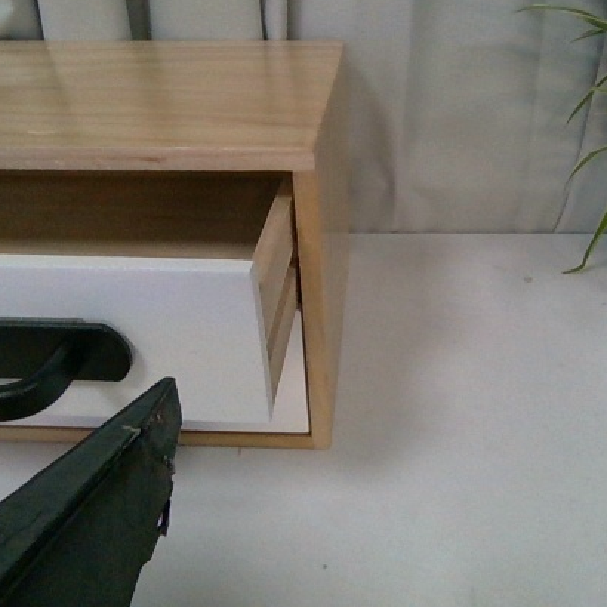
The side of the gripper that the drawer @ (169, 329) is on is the left.
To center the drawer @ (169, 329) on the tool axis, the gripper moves 0.083 m left and 0.067 m down.
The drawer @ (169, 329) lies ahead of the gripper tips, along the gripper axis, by 0.108 m.
